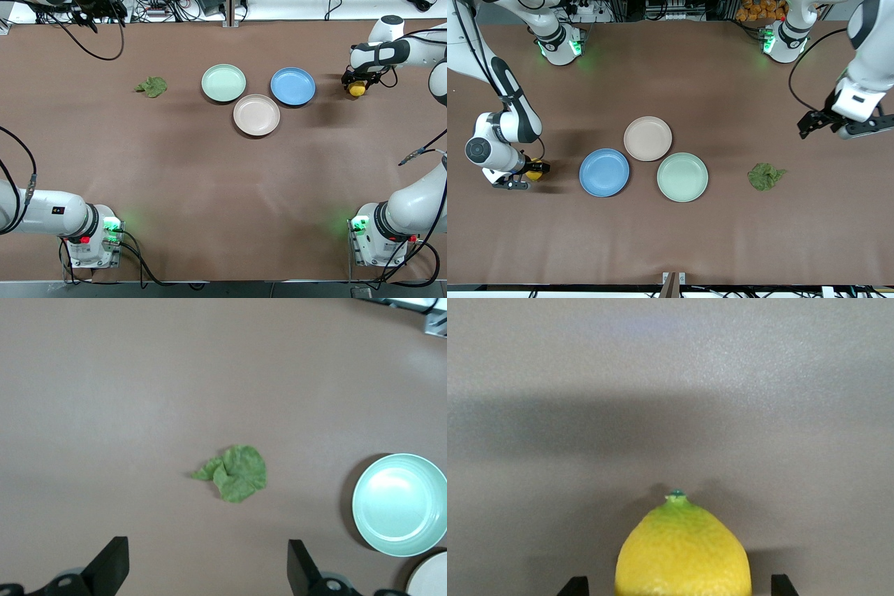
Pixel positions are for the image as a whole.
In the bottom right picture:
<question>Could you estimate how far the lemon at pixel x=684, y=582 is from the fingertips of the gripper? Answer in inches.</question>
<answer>2.4 in</answer>
